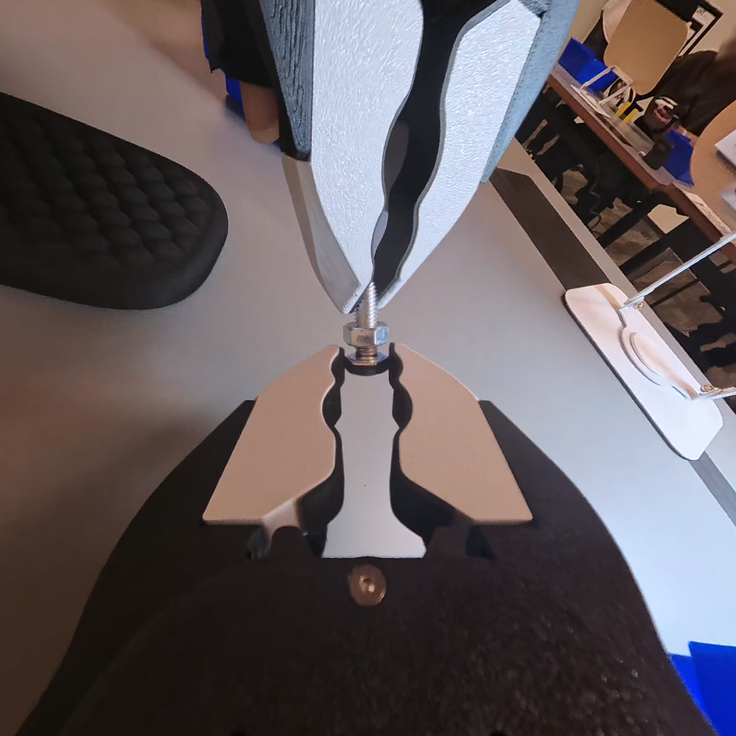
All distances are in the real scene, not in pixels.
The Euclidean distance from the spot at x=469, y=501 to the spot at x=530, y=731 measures 3.3 centimeters.
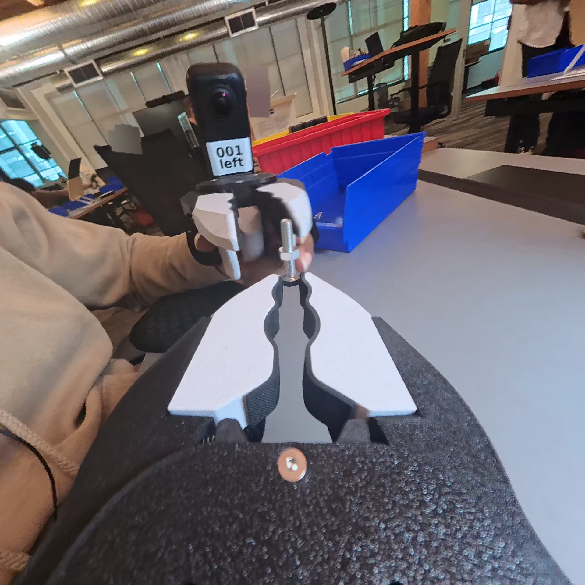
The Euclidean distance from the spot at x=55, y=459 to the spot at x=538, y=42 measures 397.0 centimeters.
